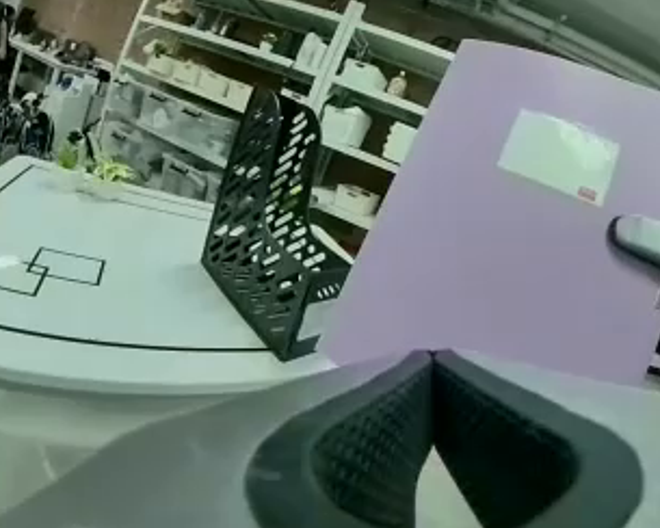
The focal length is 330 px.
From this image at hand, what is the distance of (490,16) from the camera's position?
1.96 meters

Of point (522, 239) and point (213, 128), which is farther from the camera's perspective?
point (213, 128)

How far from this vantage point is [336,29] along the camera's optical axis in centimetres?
215.1

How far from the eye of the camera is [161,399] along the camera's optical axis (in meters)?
0.35

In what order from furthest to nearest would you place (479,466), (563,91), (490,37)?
(490,37) > (563,91) > (479,466)

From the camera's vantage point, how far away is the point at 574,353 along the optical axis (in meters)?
0.19

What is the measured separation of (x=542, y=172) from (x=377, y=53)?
2.78m

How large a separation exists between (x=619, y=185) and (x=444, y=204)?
14.1 cm

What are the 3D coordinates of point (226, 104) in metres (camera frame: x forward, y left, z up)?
(2.410, 0.861, 1.188)

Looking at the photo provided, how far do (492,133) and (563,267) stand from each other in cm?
12.4

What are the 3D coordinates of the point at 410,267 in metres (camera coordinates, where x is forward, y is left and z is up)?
(0.253, -0.061, -0.004)

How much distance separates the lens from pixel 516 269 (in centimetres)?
21.2

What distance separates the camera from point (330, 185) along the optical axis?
2925 mm

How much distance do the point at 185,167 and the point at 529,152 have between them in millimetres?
2783

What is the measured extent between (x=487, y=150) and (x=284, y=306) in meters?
0.30

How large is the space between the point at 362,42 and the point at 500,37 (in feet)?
4.17

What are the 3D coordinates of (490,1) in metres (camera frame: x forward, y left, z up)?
(1.899, -1.208, 2.147)

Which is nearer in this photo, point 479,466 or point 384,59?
point 479,466

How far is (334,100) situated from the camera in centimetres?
261.9

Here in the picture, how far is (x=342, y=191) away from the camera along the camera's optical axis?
2299mm

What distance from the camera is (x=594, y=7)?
1542 millimetres

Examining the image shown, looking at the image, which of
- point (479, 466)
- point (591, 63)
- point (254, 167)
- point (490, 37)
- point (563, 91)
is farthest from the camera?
point (490, 37)

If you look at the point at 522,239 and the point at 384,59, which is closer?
the point at 522,239
